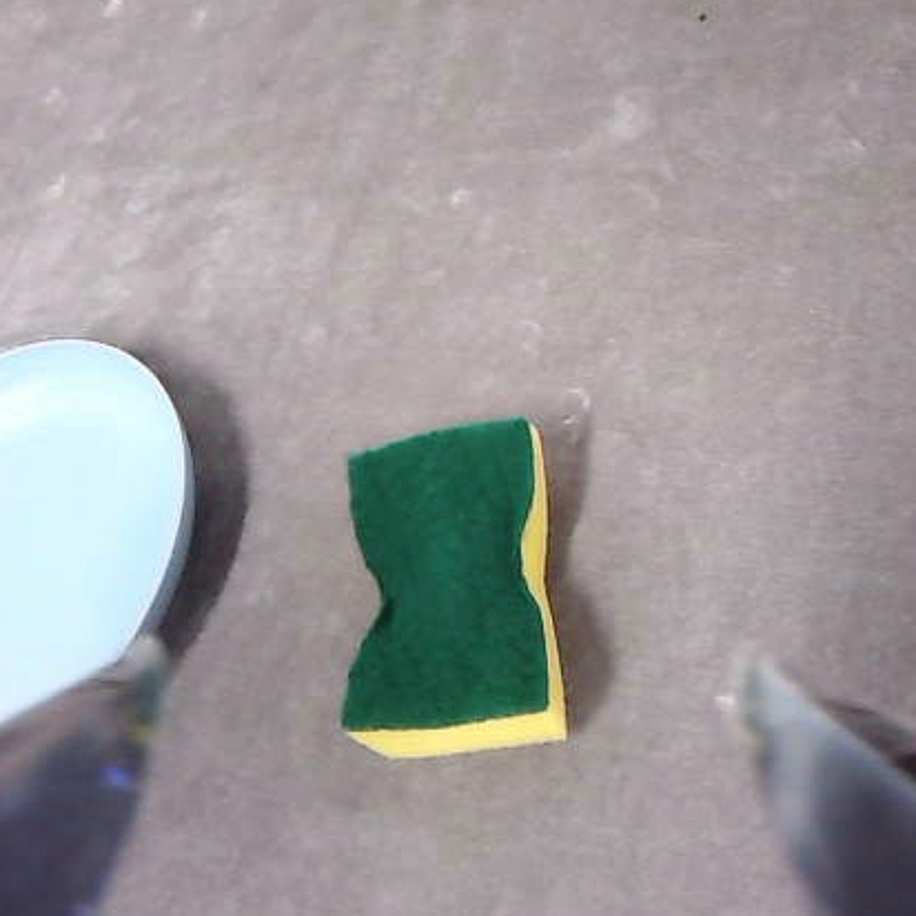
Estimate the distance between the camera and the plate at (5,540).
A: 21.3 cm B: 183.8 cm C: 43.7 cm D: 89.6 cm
C: 43.7 cm
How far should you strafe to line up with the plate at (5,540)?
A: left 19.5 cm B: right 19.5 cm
A: left 19.5 cm
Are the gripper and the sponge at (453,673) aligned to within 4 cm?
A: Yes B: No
B: No
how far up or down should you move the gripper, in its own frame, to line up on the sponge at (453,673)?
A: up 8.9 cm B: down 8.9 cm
B: down 8.9 cm
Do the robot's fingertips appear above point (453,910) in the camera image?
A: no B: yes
B: yes
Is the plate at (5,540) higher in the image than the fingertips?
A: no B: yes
B: yes
